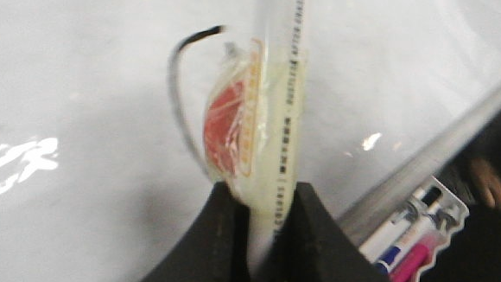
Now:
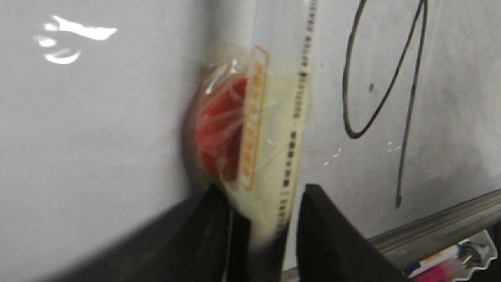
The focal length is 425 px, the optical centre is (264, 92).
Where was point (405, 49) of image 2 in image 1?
hidden
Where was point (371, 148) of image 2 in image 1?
hidden
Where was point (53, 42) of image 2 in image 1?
out of view
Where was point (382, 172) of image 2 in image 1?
hidden
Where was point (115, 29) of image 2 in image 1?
out of view
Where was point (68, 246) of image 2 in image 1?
out of view
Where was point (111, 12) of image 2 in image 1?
out of view
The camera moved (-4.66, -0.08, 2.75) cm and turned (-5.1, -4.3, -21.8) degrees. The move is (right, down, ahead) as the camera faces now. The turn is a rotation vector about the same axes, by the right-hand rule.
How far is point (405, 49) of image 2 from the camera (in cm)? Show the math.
Same point in image 1: hidden, so can't triangulate
Depth by eye ≈ 17.0 cm
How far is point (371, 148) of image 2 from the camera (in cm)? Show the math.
Same point in image 1: hidden, so can't triangulate
Depth by eye ≈ 17.2 cm
